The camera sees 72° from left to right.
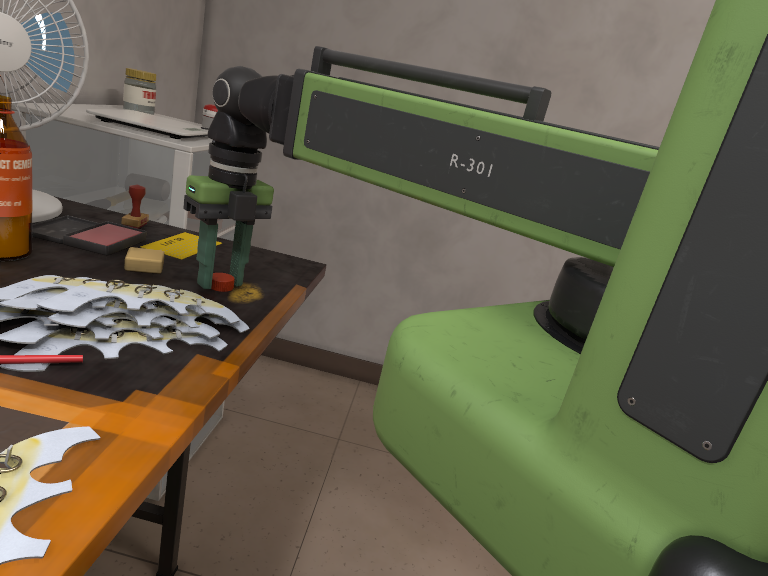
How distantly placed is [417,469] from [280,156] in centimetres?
167.6

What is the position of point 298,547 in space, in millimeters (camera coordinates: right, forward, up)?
(-208, 1293, -630)

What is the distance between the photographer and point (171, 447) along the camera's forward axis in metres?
0.451

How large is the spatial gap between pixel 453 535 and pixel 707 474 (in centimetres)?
135.4

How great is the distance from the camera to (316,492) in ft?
4.854

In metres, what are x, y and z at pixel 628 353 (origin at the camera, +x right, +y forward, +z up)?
(0.113, 0.247, -0.030)

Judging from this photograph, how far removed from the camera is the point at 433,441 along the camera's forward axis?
1.106 feet

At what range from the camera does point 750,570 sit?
0.682ft

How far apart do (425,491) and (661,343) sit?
1.466 metres

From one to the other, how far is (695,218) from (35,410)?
0.505 m

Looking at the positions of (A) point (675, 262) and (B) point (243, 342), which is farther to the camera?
(B) point (243, 342)

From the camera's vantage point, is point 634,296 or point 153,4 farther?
point 153,4

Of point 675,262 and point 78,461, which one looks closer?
point 675,262

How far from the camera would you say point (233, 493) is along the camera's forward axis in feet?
4.627

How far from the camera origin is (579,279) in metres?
0.424

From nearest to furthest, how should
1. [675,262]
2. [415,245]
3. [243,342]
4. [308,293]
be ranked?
[675,262]
[243,342]
[308,293]
[415,245]

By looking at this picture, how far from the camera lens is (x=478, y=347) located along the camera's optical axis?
37.8 cm

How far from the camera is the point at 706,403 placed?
0.221 meters

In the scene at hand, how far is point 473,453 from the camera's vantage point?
311 mm

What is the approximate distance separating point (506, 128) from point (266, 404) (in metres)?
1.551

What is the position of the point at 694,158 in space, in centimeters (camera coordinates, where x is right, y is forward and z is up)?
(12.9, 22.1, 5.4)

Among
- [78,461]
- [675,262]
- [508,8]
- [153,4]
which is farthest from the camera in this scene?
[508,8]

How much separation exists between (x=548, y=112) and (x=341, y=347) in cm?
111.7
